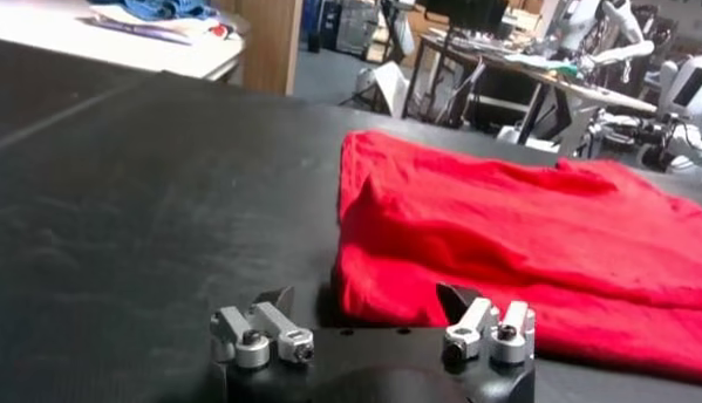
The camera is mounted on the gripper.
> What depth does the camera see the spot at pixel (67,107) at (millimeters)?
Around 397 mm.
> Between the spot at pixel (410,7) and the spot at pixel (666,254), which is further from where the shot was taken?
The spot at pixel (410,7).
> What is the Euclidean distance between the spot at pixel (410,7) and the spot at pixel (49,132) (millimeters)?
Around 2926 mm.
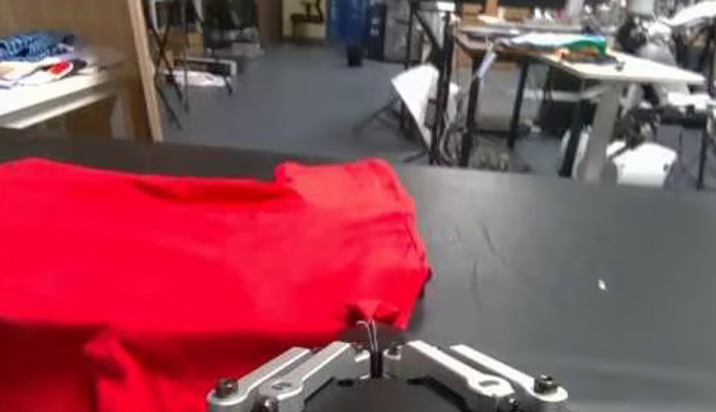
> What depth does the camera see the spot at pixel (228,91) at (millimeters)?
Around 4472 mm.
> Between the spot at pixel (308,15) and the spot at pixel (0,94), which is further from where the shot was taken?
The spot at pixel (308,15).
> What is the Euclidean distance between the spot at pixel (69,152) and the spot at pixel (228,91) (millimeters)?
Around 4047 mm.
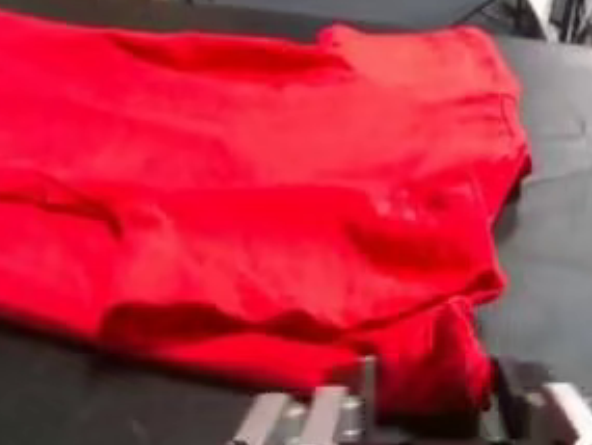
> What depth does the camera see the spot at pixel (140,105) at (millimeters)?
Around 444 mm.
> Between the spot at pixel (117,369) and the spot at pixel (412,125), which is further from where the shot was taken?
The spot at pixel (412,125).
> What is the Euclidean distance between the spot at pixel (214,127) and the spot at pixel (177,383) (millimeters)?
Around 195 mm.
